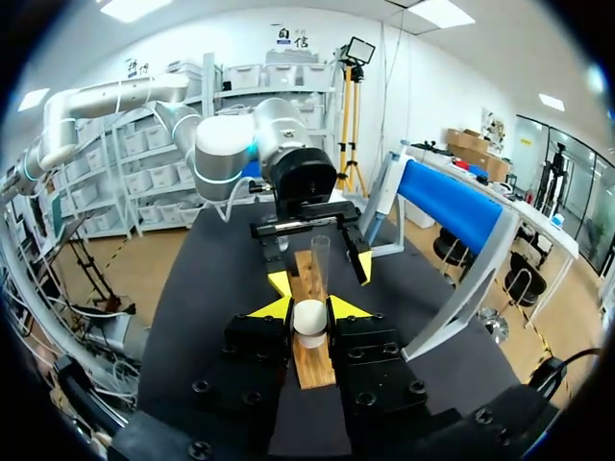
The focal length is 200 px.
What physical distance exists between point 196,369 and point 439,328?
390 millimetres

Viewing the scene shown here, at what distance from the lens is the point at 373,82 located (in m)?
2.02

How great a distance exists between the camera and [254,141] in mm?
331

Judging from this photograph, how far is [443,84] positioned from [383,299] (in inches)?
138.61

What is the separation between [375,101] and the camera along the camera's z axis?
2153mm

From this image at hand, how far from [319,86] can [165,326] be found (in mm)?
1943

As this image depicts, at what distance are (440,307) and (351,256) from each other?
287 millimetres

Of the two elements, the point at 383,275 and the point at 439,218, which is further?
the point at 383,275

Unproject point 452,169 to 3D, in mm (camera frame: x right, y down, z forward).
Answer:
(1375, -539, 1590)

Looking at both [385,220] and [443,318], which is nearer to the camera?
[443,318]

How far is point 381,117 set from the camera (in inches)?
89.70

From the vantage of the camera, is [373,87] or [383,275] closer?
[383,275]

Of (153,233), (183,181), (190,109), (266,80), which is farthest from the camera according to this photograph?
(153,233)

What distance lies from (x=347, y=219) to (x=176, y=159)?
7.954 ft

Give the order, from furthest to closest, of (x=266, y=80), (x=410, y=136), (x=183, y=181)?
(x=410, y=136) > (x=183, y=181) > (x=266, y=80)

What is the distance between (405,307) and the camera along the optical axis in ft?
1.20

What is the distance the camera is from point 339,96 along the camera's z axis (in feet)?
5.21

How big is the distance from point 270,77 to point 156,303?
2091 mm

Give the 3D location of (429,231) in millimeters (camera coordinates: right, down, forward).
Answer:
(1336, 85, 2039)

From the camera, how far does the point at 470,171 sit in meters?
1.53

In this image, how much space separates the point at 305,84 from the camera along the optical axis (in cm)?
151.4

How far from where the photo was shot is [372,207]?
43.6 cm

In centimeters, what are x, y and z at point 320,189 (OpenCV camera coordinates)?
(1.0, -4.0, 23.1)
